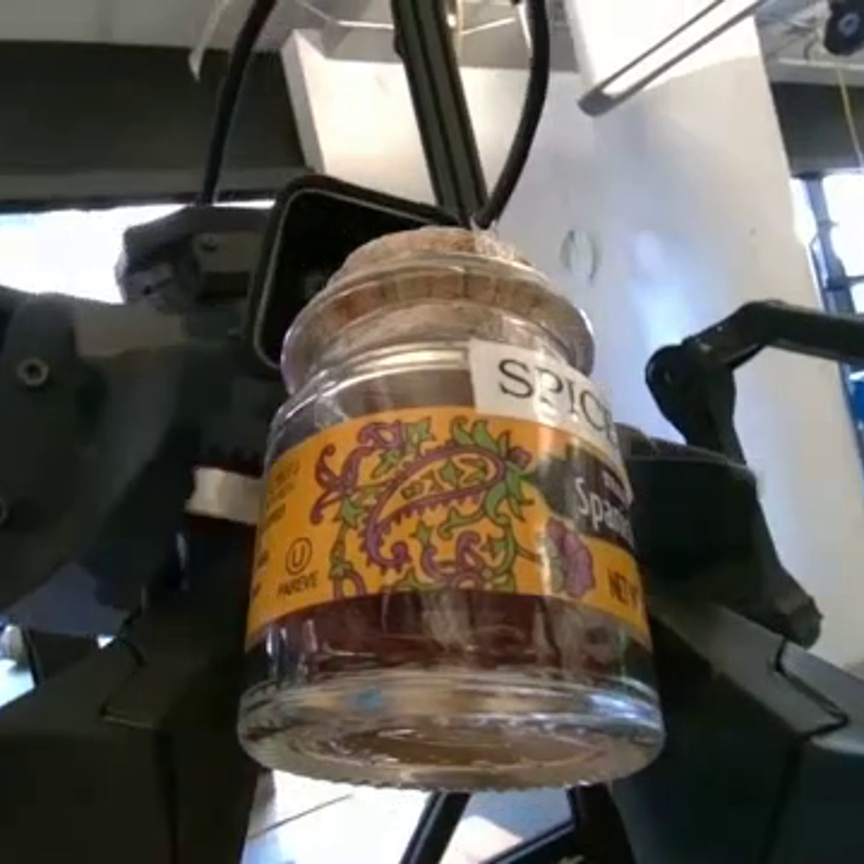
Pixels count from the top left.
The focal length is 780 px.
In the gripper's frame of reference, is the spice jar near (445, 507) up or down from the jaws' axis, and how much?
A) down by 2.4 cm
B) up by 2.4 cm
B)
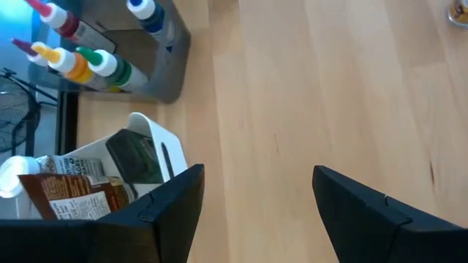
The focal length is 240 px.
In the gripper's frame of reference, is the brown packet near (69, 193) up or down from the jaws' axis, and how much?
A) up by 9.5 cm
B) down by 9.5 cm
B)
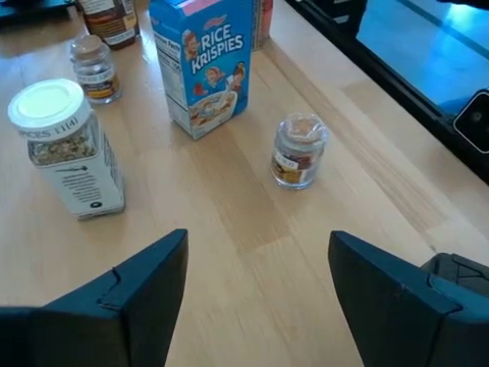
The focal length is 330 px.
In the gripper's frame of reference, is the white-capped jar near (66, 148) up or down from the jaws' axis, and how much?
up by 0.8 cm
